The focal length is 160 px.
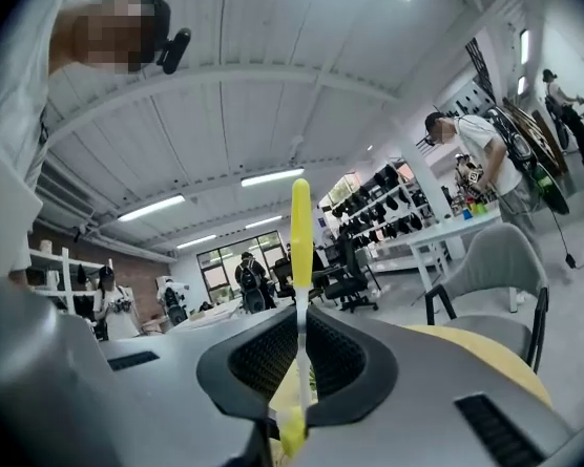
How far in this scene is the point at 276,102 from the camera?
166.7 cm

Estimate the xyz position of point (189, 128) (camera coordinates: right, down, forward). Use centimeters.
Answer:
(-129.3, -128.0, 158.3)

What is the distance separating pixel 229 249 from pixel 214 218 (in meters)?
0.984

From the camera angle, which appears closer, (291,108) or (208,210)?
(291,108)

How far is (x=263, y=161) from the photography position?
9.149 ft

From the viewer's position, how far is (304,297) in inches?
4.28

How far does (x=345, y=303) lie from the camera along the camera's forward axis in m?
2.162

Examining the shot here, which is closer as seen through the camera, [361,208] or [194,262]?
[361,208]

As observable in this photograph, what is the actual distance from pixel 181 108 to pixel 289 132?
1.576 m

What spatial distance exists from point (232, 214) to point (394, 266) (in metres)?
4.352

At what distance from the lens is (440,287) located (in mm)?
567

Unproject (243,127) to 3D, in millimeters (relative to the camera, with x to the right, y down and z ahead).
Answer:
(-691, -1442, 1901)

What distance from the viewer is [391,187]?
86.22 inches

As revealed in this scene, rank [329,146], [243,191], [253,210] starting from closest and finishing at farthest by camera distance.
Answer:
[329,146]
[243,191]
[253,210]

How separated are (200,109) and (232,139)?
66.3cm

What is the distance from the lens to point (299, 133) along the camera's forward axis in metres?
2.317

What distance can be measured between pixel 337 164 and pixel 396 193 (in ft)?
5.752

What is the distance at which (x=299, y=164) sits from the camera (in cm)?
323.1

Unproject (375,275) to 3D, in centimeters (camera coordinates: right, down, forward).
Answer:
(182.7, 94.4, 317.2)

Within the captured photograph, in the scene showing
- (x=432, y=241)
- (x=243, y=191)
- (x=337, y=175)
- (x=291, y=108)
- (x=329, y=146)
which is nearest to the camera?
(x=432, y=241)

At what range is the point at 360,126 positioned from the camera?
2527mm

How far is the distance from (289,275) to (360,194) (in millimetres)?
2236
